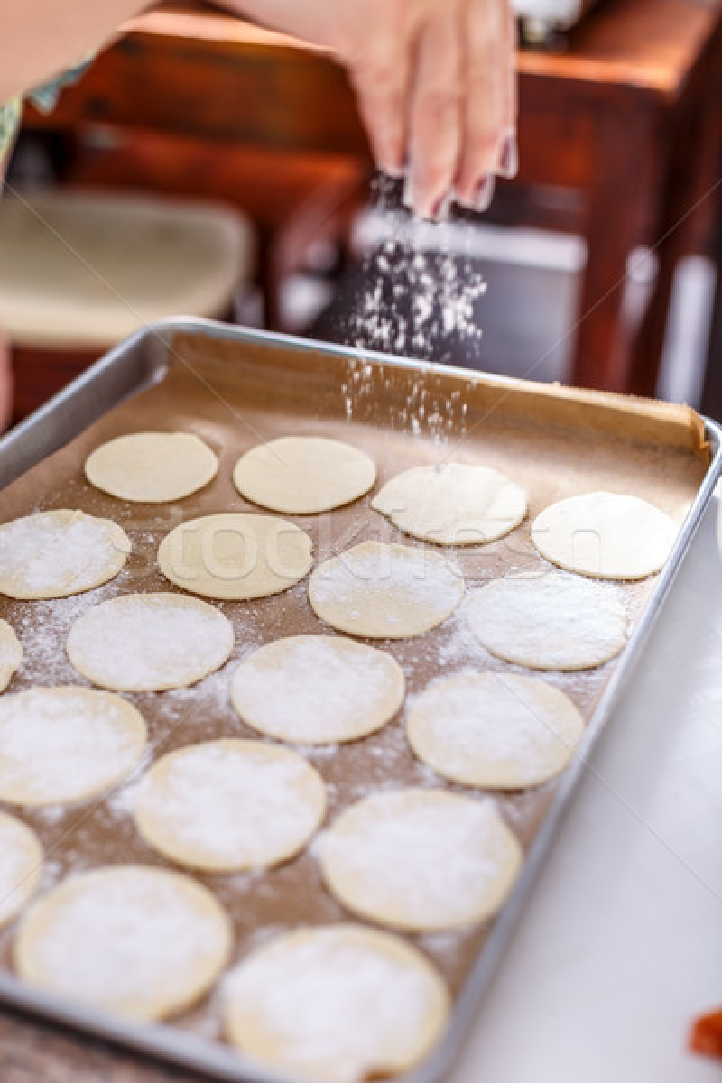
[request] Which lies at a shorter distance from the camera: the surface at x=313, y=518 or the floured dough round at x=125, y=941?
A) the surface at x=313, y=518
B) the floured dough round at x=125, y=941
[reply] B
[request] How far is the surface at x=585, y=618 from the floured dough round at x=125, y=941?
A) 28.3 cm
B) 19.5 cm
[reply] A
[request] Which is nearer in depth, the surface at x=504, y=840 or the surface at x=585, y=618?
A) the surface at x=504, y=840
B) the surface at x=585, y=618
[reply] A
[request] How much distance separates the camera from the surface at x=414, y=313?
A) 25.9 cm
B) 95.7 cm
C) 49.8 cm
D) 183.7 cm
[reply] B
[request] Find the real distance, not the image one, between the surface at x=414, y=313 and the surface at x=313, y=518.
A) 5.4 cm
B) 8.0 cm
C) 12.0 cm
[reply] C
